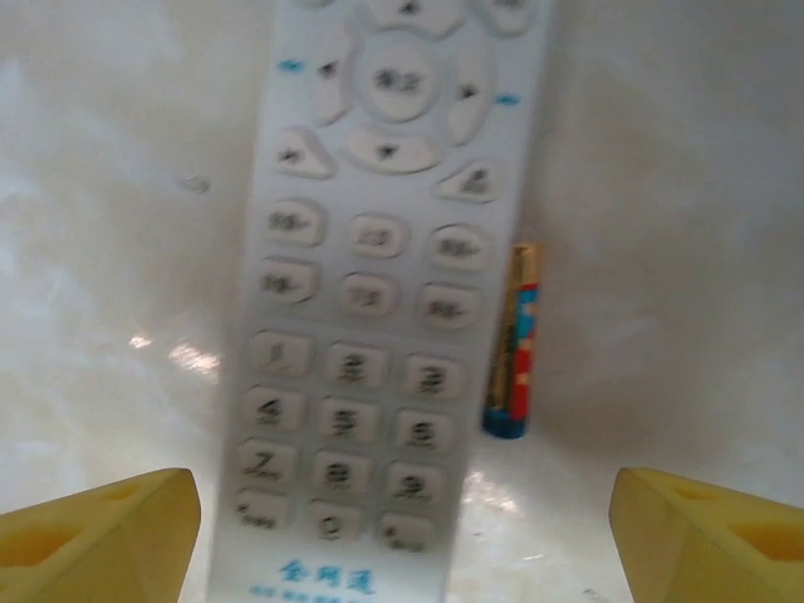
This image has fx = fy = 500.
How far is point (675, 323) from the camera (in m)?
0.109
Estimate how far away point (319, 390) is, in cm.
9.3
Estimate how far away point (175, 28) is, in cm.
10.1
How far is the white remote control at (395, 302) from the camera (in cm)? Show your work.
True span ≈ 4.7 cm
Edge pixels: (241, 281), (498, 317)
Span in the image = √((498 - 241)² + (317 - 281)²) = 260 px
Distance = focal length × true span / span in the image = 500 × 4.7 / 260 = 9.0 cm
